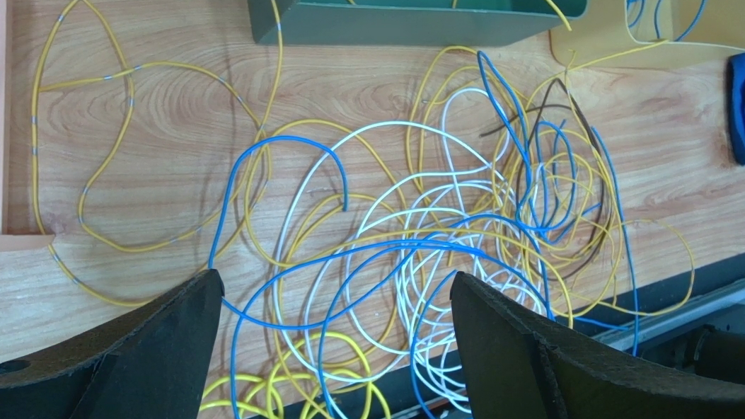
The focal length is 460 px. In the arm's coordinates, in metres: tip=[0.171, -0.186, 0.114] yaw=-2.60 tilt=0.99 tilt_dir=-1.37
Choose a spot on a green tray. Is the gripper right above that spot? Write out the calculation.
Green tray: at (402, 13)
Where the gripper would land: (245, 267)
Error right in the picture ≈ 0.058 m
Error up in the picture ≈ 0.126 m
Picture right, in the arm's axes = (cos(yaw), sin(yaw)) = (cos(-2.60), sin(-2.60)) = (-0.857, -0.516)
Picture up, in the arm's axes = (-sin(yaw), cos(yaw)) = (0.516, -0.857)
Move = error right * picture right + error up * picture up = 0.058 * (-0.857, -0.516) + 0.126 * (0.516, -0.857) = (0.015, -0.138) m
Goal = tip + move = (0.171, -0.186) + (0.015, -0.138) = (0.186, -0.324) m
Length of the move = sqrt(0.015^2 + (-0.138)^2) = 0.139 m
Lined up (within 0.02 m)? 0.139 >= 0.02, so no
